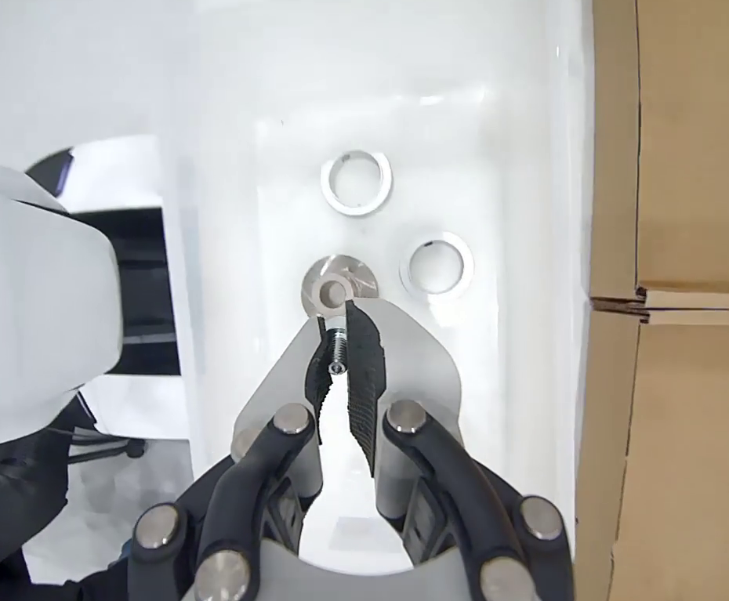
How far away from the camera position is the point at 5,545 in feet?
2.233

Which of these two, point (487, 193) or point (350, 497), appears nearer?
point (487, 193)

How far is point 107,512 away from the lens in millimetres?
1136

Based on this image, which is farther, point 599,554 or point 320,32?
point 320,32

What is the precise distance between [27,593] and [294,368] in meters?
1.105

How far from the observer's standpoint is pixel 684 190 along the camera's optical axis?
0.764ft

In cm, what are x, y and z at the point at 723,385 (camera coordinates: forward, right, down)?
(23.4, 24.2, 5.7)

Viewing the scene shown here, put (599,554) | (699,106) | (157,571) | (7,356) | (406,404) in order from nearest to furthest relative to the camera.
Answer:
(157,571) → (406,404) → (599,554) → (699,106) → (7,356)

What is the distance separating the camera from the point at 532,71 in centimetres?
24.8

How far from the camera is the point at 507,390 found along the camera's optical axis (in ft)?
0.856

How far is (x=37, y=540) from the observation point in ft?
4.046

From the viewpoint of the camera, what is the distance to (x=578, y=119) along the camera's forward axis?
0.801ft

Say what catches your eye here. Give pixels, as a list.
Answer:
- bolt [335,345]

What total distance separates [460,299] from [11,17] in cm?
162.0

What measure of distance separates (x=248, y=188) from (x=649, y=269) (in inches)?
11.27

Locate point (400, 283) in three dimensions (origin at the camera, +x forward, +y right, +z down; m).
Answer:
(0.269, 0.021, -0.011)

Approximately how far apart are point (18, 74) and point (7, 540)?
4.100ft

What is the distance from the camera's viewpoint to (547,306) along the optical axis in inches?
9.99
